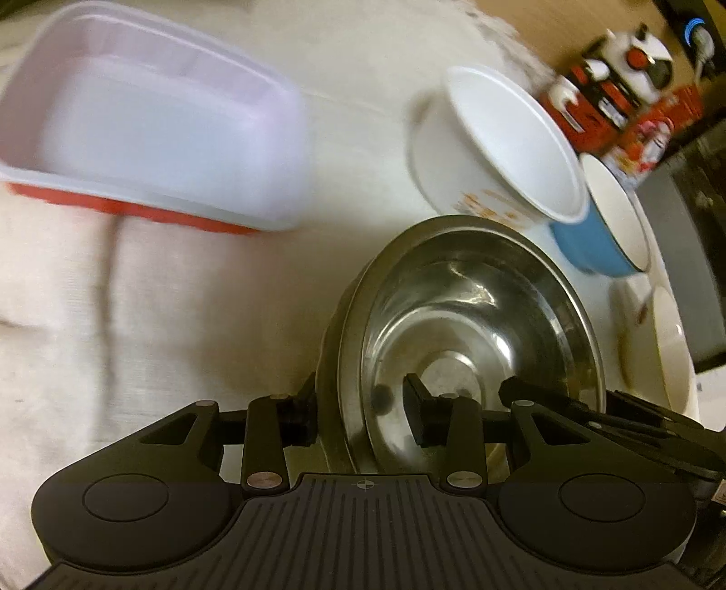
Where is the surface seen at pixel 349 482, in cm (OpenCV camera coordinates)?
(-0.3, 3.7, 6.1)

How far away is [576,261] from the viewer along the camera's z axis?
0.291m

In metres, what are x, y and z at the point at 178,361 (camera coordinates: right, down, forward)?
(-0.094, 0.032, 0.152)

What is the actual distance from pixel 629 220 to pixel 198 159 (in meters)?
0.431

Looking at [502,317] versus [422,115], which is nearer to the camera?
[502,317]

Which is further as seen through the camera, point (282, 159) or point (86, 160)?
point (282, 159)

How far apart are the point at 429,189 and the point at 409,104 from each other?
111 mm

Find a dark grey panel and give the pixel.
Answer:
[681, 253]

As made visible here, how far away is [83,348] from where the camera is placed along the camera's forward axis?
0.411ft

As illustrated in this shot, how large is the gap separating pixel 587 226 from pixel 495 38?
252 mm

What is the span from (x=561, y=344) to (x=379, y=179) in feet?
0.560

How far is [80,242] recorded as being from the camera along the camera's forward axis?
128 mm

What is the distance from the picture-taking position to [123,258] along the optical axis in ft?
0.480

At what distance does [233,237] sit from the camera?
182 millimetres

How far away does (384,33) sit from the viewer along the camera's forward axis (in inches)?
9.60

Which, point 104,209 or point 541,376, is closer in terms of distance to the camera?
point 104,209

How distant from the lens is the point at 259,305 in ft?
0.586

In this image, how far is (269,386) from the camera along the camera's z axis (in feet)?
0.550
